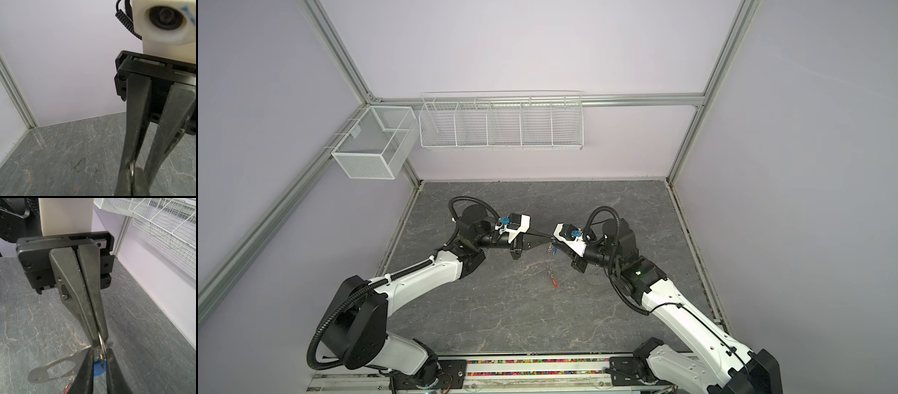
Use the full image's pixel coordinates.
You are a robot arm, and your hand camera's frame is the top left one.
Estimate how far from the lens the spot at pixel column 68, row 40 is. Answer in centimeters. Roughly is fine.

63 cm

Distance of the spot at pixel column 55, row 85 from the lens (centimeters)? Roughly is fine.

72 cm

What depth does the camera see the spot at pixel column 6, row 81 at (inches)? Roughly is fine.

28 in

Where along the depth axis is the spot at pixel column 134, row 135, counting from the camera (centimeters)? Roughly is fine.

11 cm

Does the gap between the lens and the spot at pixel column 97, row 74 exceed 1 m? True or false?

false

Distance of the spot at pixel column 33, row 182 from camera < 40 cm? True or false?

false

